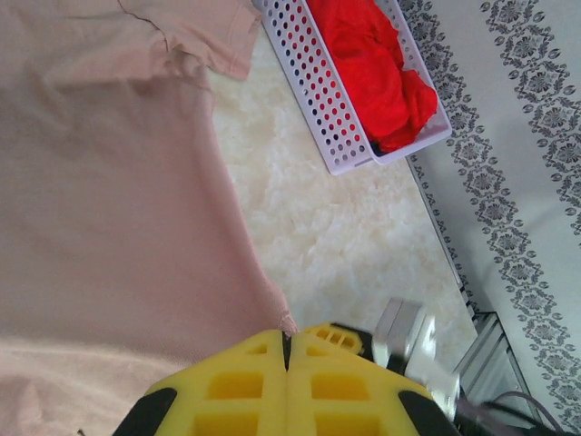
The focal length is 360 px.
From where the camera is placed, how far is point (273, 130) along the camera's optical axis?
18.08 inches

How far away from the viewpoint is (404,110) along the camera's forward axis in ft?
1.880

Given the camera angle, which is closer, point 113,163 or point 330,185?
point 113,163

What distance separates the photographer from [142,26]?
35.9 centimetres

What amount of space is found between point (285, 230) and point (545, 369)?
0.604 metres

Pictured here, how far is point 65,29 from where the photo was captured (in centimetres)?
32.3

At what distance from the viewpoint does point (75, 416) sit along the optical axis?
0.886 feet

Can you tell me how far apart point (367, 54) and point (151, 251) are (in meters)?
0.394

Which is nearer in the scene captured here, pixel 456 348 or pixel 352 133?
pixel 352 133

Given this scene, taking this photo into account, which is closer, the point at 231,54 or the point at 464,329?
the point at 231,54

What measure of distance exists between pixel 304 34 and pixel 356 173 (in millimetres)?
206

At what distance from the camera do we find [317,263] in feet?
1.468

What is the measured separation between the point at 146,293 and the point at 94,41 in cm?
24.0

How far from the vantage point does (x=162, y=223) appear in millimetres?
337

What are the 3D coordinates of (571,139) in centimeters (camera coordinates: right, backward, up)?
(44.0, -54.1, 12.5)

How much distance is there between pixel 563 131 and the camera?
0.546 m

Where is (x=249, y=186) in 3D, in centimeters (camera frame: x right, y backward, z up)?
(-4.1, -41.4, 4.0)

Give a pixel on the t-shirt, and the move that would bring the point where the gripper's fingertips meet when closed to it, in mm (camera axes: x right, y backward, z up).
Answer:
[109,182], offset (-160, -228, 70)
